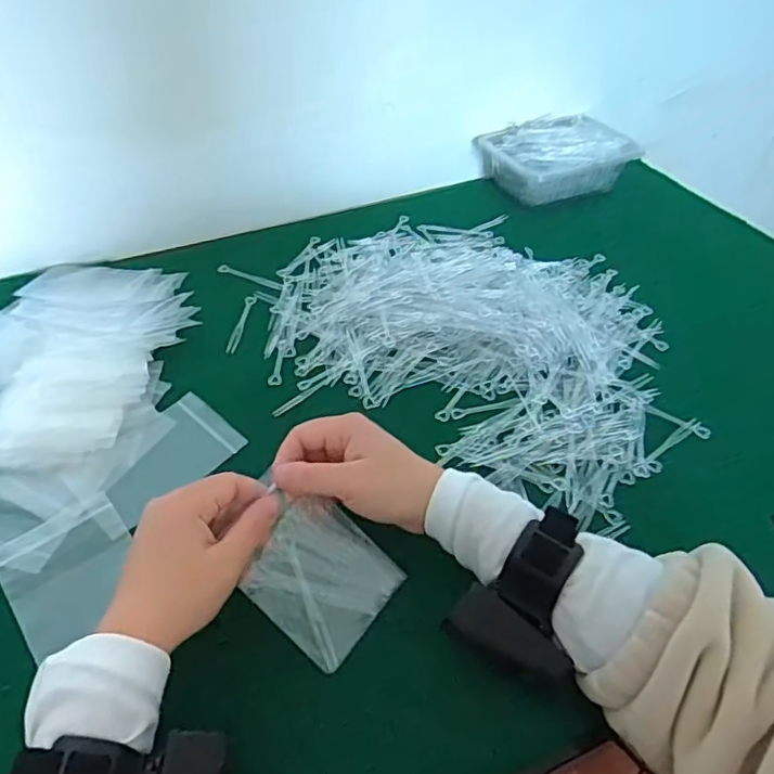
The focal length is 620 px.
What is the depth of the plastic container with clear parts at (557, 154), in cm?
79.3
